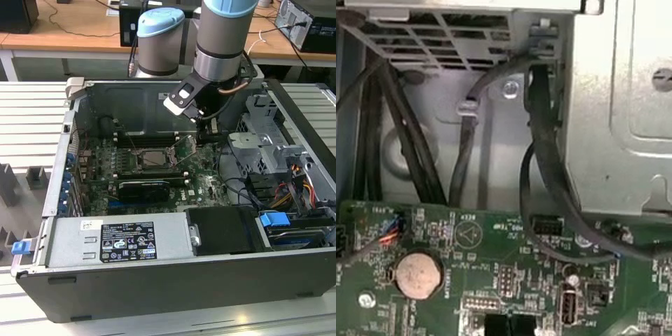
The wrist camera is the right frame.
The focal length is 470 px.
Where along the depth axis is pixel (366, 156), counting from the camera? Use cm. -> 22 centimeters
What's the depth to the motherboard @ (663, 307)? Use cm. -> 20 centimeters
So is pixel (641, 7) further from the camera than 6 centimeters, would you say? Return a boolean. -> True
